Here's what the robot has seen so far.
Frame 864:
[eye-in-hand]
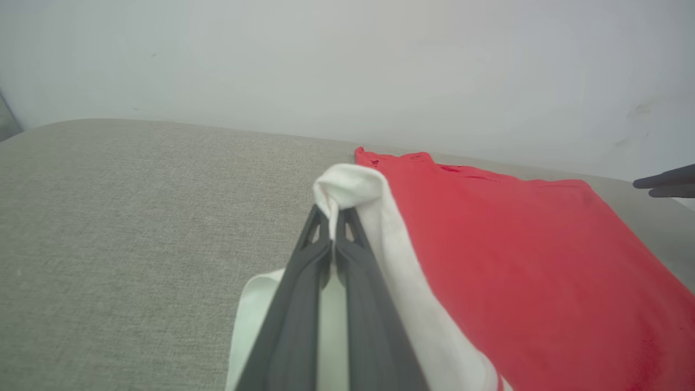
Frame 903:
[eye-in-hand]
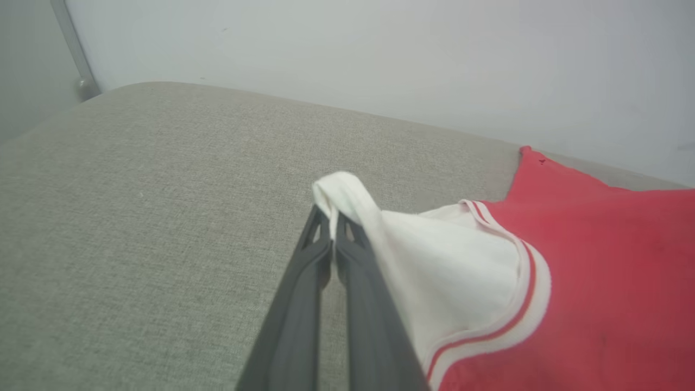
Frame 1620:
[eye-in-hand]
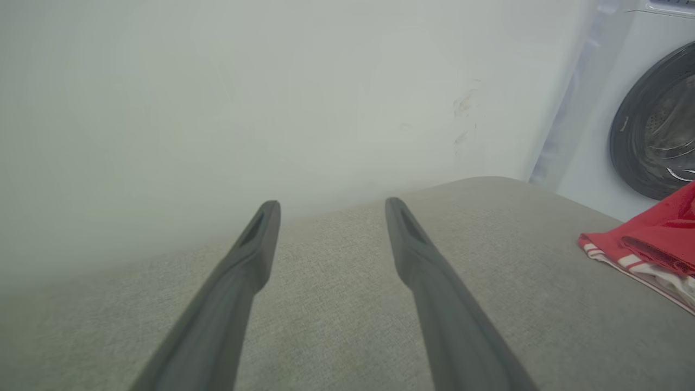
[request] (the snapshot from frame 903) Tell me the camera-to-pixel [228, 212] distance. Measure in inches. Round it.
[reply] 8 inches
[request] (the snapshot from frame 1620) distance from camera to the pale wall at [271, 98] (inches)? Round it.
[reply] 16 inches
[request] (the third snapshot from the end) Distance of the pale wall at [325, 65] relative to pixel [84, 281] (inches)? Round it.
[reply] 18 inches
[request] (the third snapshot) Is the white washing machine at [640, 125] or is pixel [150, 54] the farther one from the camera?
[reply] the white washing machine at [640, 125]
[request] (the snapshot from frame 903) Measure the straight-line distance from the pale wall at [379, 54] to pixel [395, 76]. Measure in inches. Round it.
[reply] 2 inches
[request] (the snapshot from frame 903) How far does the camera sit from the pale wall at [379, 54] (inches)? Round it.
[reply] 21 inches
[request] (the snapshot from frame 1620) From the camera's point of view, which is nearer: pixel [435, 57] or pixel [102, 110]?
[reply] pixel [102, 110]
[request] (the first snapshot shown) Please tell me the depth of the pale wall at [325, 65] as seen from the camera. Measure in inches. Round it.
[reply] 20 inches
